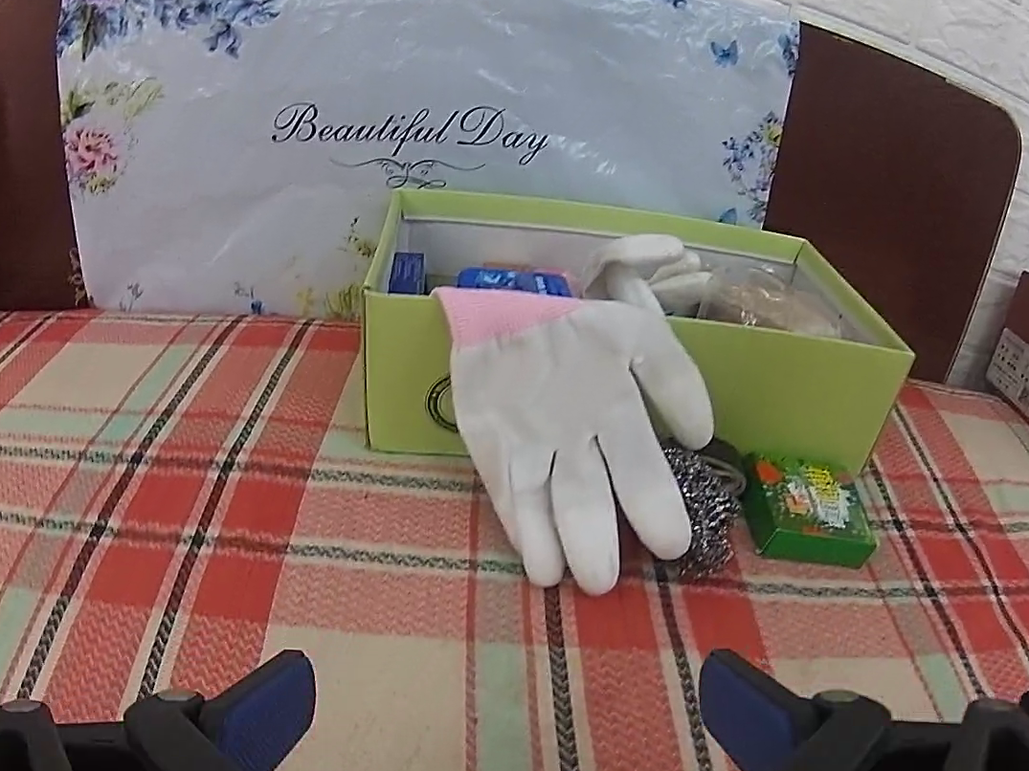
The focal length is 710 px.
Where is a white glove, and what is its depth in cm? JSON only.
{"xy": [550, 410], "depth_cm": 29.9}
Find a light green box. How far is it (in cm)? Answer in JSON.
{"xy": [805, 397], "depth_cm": 33.3}
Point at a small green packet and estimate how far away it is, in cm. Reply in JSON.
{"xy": [805, 514], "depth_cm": 32.3}
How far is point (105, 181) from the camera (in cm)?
39.5
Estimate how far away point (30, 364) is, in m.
0.377
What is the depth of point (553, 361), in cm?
29.5
